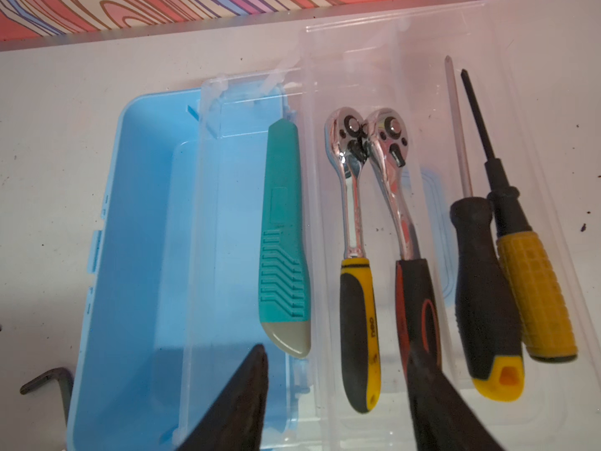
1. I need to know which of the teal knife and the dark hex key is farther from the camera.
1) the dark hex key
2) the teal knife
1
